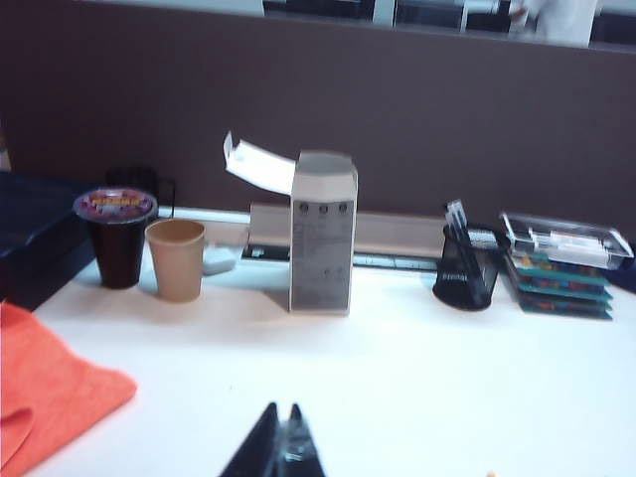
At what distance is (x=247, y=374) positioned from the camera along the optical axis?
48.7 cm

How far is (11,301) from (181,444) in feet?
0.939

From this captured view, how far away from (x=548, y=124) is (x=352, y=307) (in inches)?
17.65

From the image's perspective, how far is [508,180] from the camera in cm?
78.6

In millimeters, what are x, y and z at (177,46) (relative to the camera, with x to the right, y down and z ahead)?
(-227, -295, 691)

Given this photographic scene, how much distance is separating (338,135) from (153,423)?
20.12 inches

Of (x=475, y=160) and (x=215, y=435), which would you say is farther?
(x=475, y=160)

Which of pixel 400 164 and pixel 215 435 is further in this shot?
pixel 400 164

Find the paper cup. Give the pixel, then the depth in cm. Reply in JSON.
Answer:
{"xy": [180, 260], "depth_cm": 56.3}

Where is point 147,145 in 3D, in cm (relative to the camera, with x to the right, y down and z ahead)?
(-30.2, -15.9, 76.5)

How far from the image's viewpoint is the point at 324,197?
20.42 inches

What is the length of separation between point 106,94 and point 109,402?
512 mm

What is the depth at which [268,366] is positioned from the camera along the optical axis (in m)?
0.501

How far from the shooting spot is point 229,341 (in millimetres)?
533

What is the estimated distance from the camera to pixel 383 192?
79.8 cm

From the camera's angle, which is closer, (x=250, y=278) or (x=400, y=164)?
(x=250, y=278)

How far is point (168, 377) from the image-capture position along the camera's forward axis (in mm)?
474

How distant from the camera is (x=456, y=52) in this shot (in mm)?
690

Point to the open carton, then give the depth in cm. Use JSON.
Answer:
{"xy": [323, 232], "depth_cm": 53.9}
